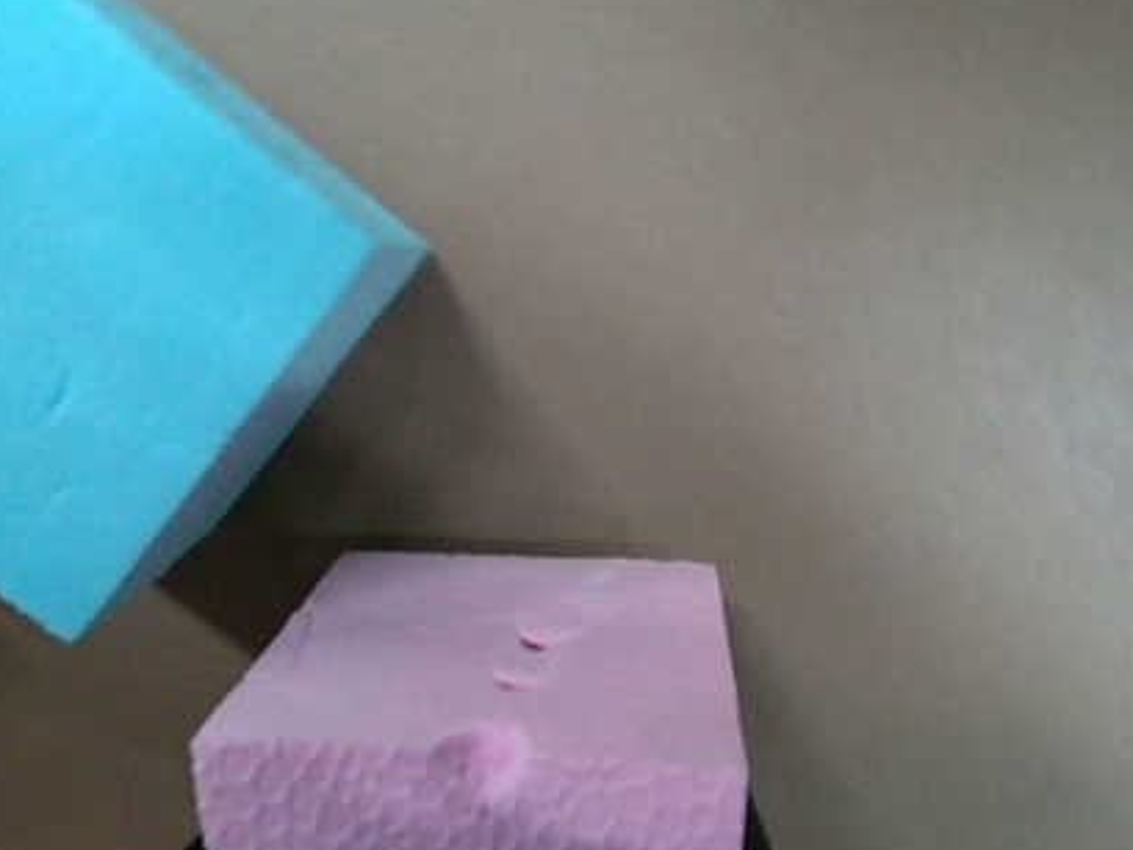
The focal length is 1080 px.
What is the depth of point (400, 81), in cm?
17.2
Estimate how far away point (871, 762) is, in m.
0.19
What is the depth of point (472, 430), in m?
0.18
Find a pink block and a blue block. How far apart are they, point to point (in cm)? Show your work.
Pink block: pixel (469, 784), depth ≈ 11.5 cm
Blue block: pixel (26, 275), depth ≈ 11.8 cm
Difference in the image plane ≈ 7.4 cm
Depth difference = 11.8 − 11.5 = 0.3 cm
Distance = √(difference in the image plane² + depth difference²) = √(7.4² + 0.3²) = 7.4 cm
